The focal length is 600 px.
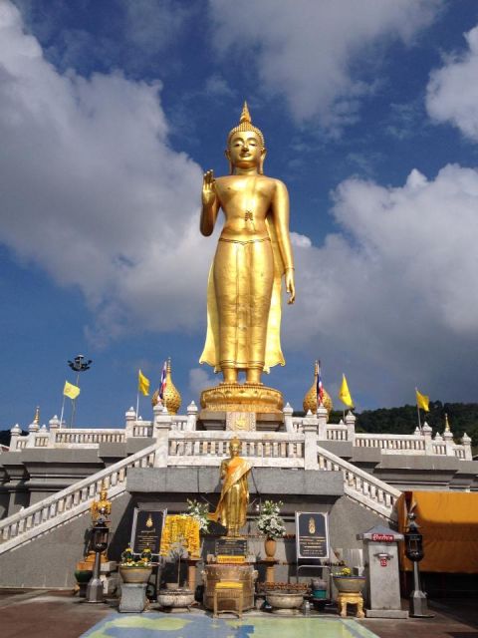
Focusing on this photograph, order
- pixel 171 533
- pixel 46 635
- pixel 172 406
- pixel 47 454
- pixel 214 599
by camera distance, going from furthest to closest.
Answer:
1. pixel 172 406
2. pixel 47 454
3. pixel 171 533
4. pixel 214 599
5. pixel 46 635

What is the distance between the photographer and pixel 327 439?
2000 cm

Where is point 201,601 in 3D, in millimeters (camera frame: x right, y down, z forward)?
(-712, 5380, 11359)

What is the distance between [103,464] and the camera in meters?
18.9

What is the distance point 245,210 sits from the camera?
76.5ft

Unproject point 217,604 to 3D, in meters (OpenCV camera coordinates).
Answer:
(-0.36, 4.75, 9.92)

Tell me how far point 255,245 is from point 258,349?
402 cm

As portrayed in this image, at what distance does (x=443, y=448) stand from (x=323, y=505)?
9397 millimetres

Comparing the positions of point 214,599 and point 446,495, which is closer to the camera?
point 214,599

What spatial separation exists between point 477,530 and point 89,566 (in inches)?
333

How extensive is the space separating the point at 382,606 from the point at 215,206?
17.0 m

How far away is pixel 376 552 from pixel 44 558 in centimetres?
770

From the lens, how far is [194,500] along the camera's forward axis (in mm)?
13352

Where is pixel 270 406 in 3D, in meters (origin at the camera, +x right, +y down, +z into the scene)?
(1.11, 3.07, 21.03)

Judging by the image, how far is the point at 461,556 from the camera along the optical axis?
42.9ft

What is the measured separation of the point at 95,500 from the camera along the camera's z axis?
1395cm

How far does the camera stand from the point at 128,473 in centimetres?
1346

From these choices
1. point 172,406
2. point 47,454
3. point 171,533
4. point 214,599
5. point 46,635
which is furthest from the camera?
point 172,406

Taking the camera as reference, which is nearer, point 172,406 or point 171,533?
point 171,533

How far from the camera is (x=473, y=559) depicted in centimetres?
1297

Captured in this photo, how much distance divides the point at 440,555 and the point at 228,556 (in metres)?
5.16

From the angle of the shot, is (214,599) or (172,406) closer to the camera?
(214,599)

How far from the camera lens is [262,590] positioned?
36.6ft
